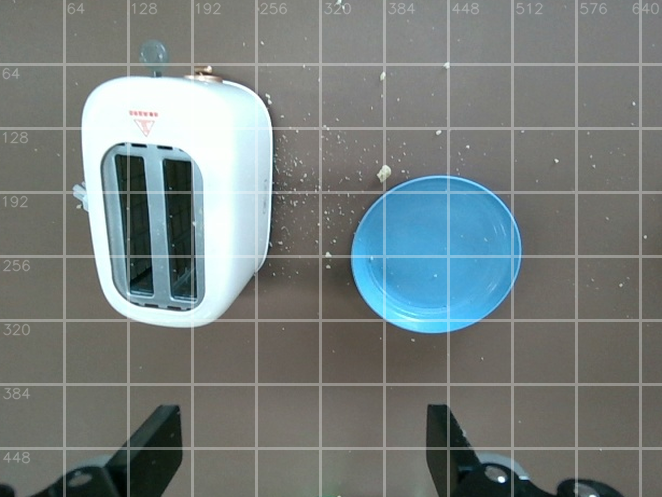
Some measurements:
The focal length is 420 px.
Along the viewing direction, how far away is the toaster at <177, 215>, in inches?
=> Around 15.1 inches
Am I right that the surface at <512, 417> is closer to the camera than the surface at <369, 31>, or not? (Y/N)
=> N
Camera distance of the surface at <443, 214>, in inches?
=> Around 19.5 inches
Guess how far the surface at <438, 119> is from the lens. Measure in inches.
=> Around 18.4 inches
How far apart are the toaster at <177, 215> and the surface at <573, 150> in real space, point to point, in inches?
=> Around 16.9 inches
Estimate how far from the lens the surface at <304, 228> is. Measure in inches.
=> Around 20.6 inches
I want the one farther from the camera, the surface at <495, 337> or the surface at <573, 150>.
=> The surface at <495, 337>
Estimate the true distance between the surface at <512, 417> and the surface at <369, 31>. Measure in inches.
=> Around 21.4 inches
